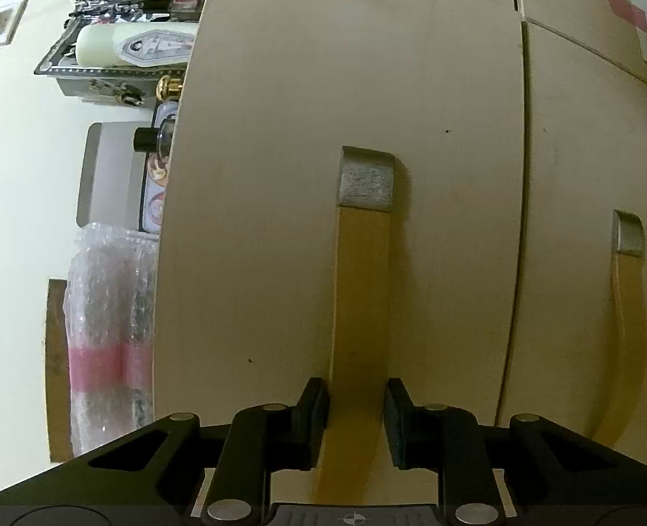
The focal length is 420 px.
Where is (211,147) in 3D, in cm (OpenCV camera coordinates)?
(-4.4, -4.5, 15.6)

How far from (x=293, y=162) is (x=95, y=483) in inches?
5.16

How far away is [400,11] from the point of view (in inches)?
6.67

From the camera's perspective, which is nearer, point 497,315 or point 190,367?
point 190,367

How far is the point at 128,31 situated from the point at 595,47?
41.8cm

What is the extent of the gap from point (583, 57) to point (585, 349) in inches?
6.66

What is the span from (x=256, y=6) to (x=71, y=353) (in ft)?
0.637

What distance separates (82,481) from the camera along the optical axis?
62 mm

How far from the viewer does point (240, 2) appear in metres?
0.157

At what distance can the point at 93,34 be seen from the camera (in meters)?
0.351

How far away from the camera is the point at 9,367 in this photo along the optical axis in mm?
503

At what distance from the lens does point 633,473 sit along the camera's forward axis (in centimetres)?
5.6

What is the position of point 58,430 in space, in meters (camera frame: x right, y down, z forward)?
(-0.275, 0.163, 0.344)

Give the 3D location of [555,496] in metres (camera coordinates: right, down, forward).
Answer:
(0.039, 0.039, 0.055)

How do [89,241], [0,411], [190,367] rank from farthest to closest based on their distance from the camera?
[0,411] → [89,241] → [190,367]

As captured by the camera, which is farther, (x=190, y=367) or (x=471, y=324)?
(x=471, y=324)

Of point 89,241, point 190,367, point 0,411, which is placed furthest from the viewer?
point 0,411

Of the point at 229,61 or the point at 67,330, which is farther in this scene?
the point at 67,330

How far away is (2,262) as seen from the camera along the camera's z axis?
1.646 feet

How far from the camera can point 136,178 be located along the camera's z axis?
20.54 inches

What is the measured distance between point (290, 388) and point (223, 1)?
16.7 cm

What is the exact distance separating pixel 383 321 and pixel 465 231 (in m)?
0.056

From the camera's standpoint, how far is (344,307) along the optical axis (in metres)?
0.155
